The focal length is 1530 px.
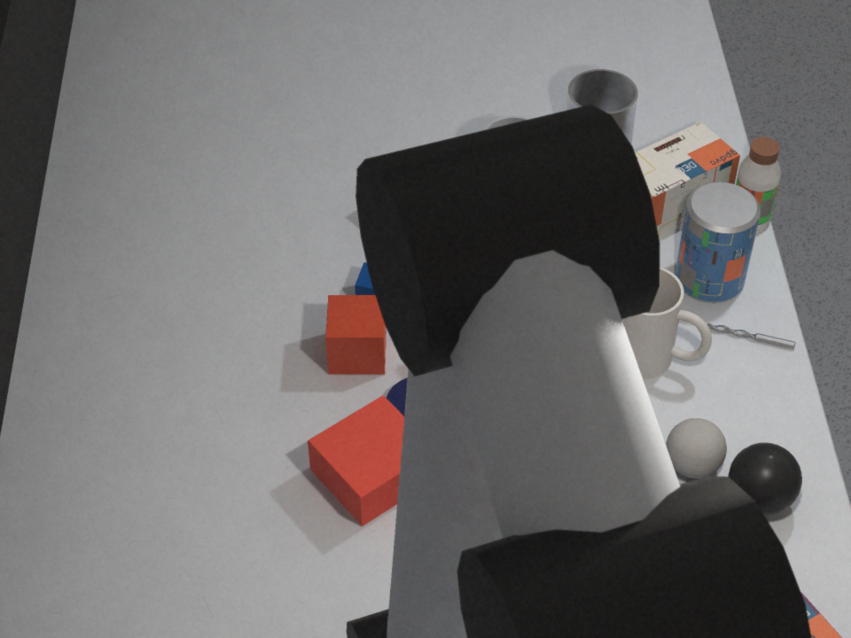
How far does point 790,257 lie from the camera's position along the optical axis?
107.26 inches

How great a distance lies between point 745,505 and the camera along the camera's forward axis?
24.30 inches

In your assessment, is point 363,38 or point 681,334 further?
point 363,38

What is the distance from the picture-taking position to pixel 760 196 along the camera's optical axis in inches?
63.98

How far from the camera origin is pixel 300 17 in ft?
6.33

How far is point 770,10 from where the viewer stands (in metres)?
3.21

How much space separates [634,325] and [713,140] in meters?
0.29

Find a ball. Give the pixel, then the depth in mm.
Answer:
(768, 476), 1378 mm

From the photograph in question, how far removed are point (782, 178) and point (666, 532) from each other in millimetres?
2350

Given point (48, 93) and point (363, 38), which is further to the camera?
point (363, 38)

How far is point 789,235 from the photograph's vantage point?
2761 mm

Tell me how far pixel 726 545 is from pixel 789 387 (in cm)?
95.3

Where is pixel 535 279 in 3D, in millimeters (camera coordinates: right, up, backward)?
(48, 17, -670)

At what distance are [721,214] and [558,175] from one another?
884 mm

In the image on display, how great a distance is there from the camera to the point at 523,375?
652 millimetres

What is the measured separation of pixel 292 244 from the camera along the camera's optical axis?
5.454ft

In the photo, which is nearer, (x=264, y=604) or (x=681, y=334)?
(x=264, y=604)

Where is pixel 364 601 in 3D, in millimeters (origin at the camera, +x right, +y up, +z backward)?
(-54, -252, -1364)
